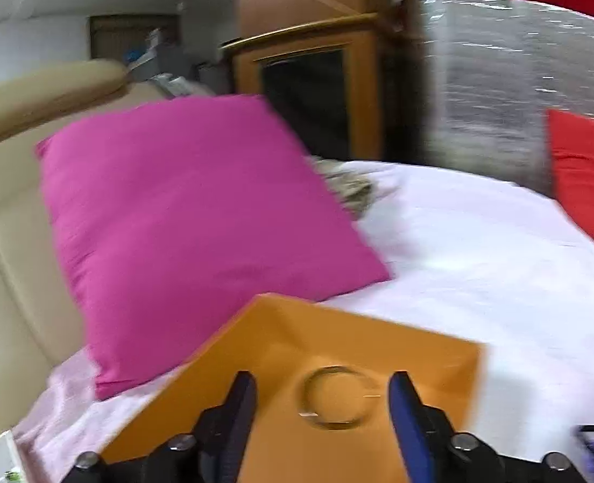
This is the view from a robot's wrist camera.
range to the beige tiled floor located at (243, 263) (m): Not in this picture.
the point at (308, 163) camera range (m): 0.453
the magenta pillow located at (191, 226) range from camera (m): 0.313
the point at (545, 137) distance to camera (m): 0.704
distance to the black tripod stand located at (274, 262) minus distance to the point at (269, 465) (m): Not in frame.
